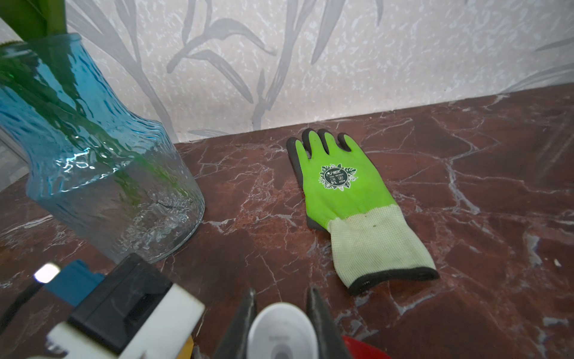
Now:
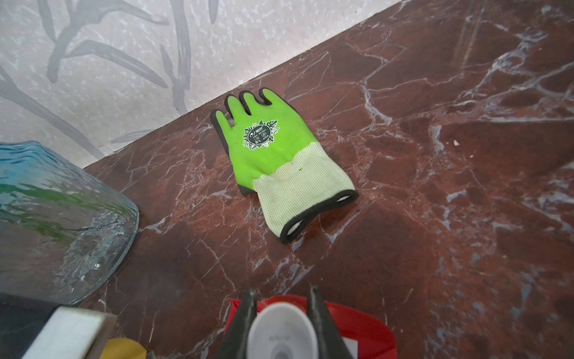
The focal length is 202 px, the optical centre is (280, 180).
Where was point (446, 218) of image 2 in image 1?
[541, 343]
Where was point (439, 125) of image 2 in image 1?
[536, 235]
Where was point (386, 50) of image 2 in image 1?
[477, 138]
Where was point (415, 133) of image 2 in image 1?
[506, 235]
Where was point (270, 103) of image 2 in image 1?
[349, 150]
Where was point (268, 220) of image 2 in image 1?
[337, 265]
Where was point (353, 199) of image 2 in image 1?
[430, 279]
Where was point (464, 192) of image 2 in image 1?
[565, 322]
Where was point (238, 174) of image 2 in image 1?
[311, 207]
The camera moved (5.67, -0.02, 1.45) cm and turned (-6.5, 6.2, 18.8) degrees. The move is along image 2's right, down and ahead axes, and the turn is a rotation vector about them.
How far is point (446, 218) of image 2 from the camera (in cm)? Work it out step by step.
In image 1: (541, 343)
Lens distortion: small, but non-square pixels can throw off triangulation
Depth by eye ≈ 14.1 cm
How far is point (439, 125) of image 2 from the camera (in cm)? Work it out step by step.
In image 1: (536, 235)
Lens distortion: small
Corrected for the turn = (536, 235) rotated by (6.5, -6.2, -18.8) degrees = (486, 135)
Shift in x = 486 − 439 = 47 px
Pixels from centre = 486 − 280 = 206 px
Depth = (focal length × move right − pixels from centre × move ahead) / shift = (202 × 5.67 − 206 × 1.45) / 47 = (1145.34 − 298.7) / 47 = 846.64 / 47 = 18.0 cm
